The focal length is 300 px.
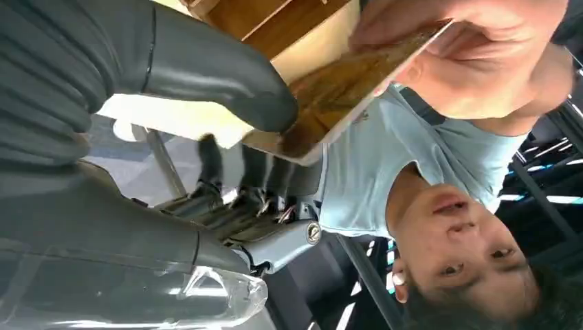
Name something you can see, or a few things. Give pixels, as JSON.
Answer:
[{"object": "card", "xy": [344, 89]}]

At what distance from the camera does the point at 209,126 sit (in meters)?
0.640

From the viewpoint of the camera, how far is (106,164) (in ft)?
5.771

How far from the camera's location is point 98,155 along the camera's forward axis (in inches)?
65.13
